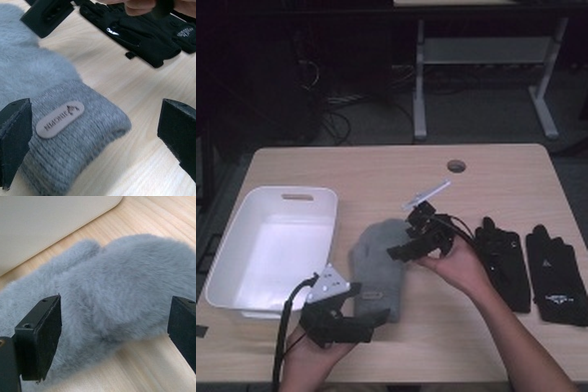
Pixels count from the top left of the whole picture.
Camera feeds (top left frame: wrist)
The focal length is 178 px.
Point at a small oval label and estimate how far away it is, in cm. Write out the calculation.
Position in the image: (60, 119)
Edge pixels: (38, 134), (82, 103)
Apparent span = sqrt((82 - 38)^2 + (134 - 103)^2) = 54 px
Physical span: about 3.6 cm
Distance from the camera = focal length * physical span / apparent span = 178 * 3.6 / 54 = 11.9 cm
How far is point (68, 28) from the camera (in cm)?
30.8
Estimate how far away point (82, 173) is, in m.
0.165
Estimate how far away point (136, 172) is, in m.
0.176
